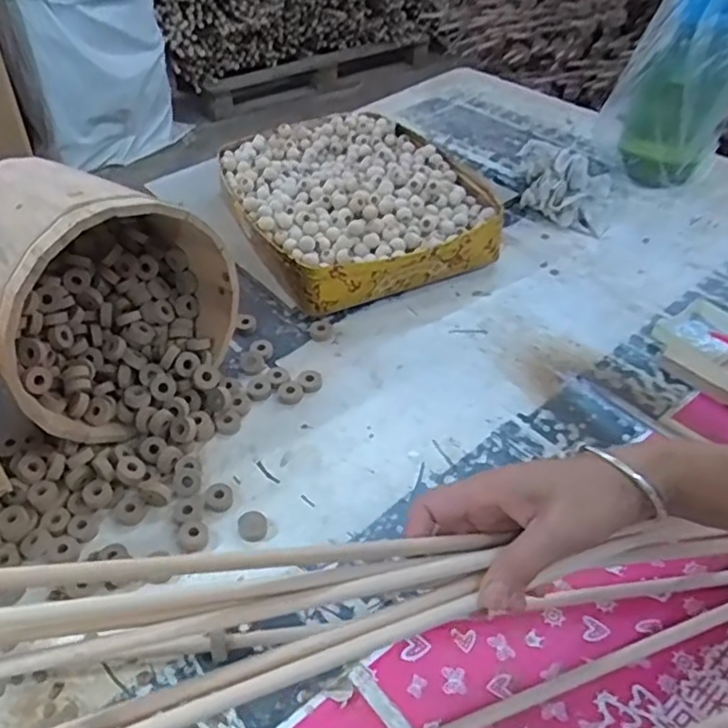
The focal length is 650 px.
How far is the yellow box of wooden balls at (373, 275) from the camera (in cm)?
88.2
